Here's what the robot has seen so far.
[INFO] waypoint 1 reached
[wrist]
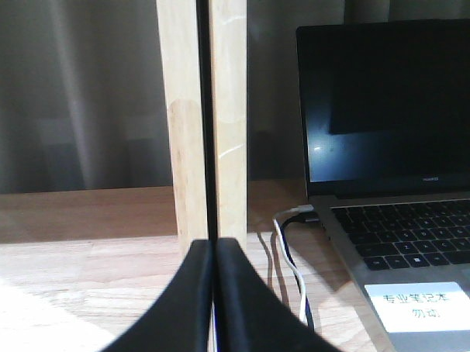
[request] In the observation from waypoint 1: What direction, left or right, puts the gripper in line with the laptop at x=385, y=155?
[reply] right
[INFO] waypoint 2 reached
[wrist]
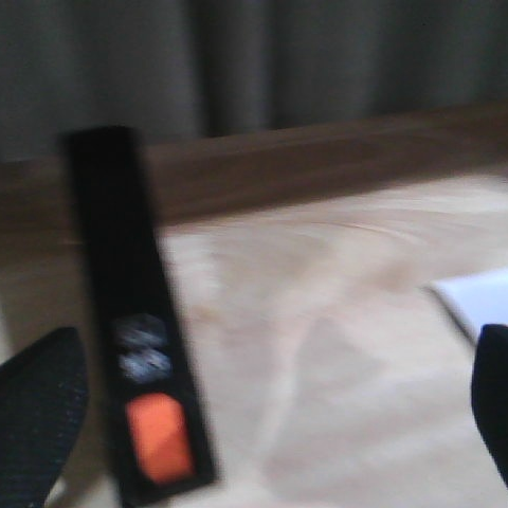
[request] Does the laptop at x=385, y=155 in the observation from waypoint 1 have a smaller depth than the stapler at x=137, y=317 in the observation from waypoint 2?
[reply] no
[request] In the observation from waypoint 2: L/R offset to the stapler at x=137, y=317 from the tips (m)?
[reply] 0.054 m to the left
